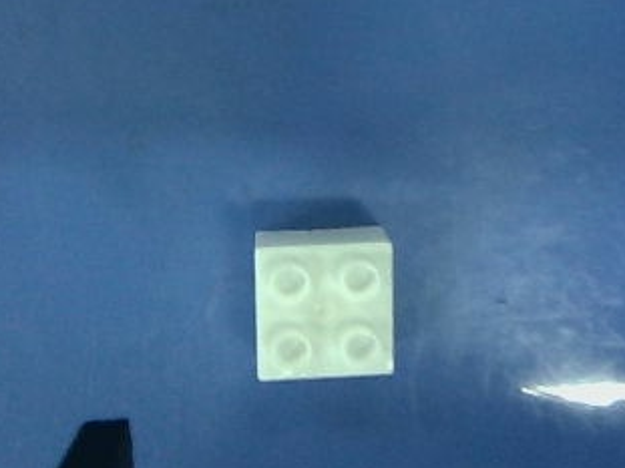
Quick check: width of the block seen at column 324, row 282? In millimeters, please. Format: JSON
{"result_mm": 32}
